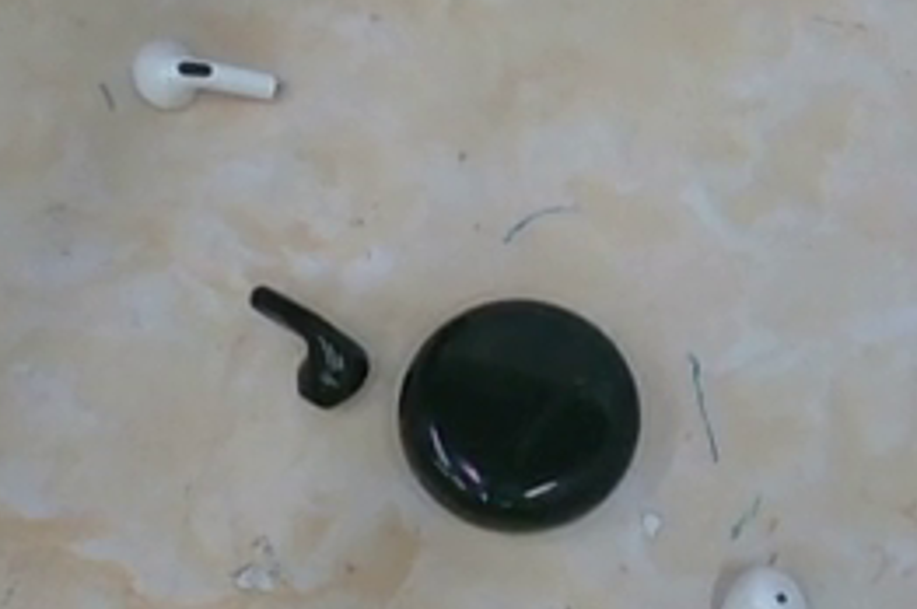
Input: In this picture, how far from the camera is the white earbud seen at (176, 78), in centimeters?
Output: 30.9
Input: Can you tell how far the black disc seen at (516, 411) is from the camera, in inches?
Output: 10.9
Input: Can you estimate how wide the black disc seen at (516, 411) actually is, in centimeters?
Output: 4.8
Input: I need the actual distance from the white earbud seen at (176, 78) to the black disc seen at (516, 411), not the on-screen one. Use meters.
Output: 0.109
